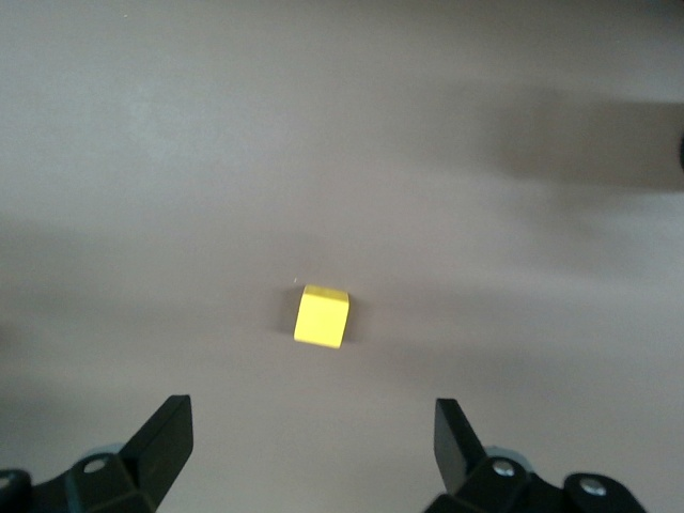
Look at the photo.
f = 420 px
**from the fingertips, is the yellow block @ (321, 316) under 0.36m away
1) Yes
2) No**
1

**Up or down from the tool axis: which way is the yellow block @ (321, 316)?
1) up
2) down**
2

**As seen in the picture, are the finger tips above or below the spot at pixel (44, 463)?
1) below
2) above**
2

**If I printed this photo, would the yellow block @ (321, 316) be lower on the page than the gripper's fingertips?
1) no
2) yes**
1

